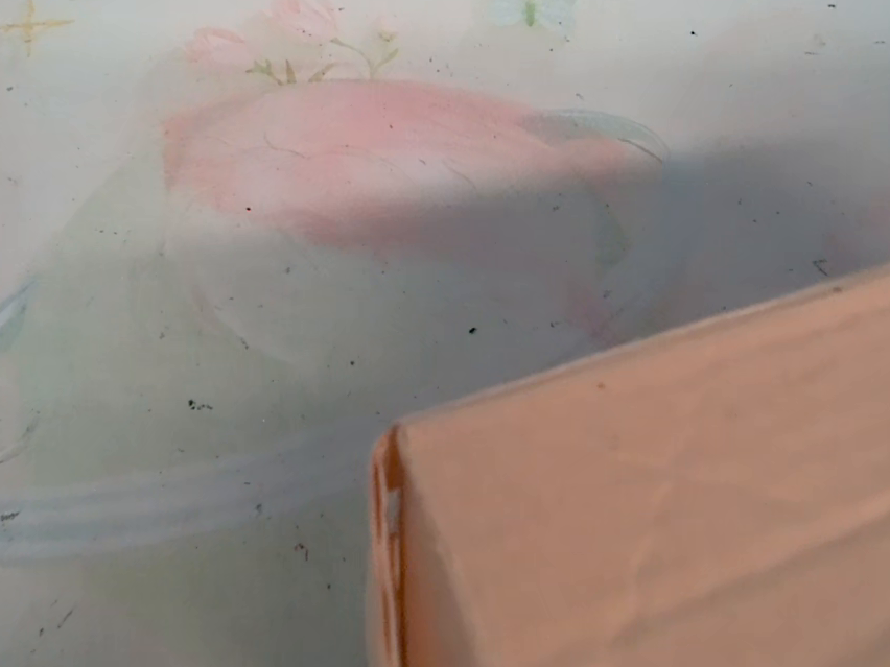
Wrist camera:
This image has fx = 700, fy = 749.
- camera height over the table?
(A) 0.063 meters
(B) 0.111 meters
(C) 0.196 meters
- (C) 0.196 meters
